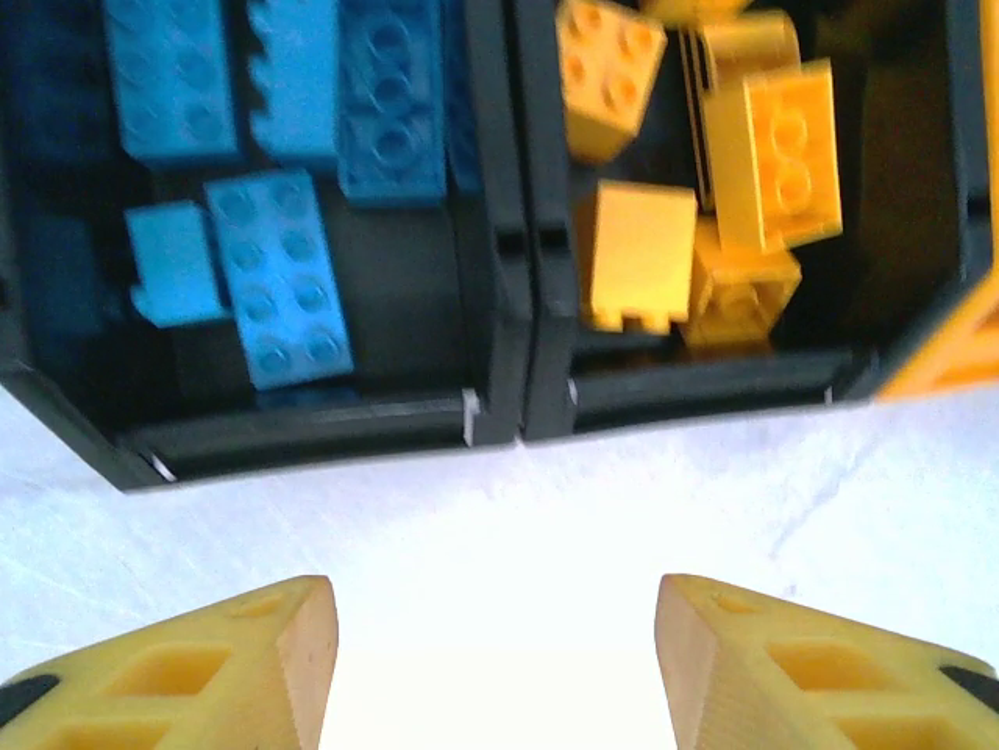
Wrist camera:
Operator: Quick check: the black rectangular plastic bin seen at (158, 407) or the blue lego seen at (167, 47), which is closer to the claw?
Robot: The black rectangular plastic bin
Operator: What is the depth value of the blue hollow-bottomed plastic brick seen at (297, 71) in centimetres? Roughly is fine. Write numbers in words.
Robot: Seventeen centimetres
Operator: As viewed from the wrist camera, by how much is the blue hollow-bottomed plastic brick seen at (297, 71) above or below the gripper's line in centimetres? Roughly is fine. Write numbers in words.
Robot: Up: seven centimetres
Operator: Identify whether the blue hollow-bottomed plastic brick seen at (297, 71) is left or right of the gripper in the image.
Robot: Left
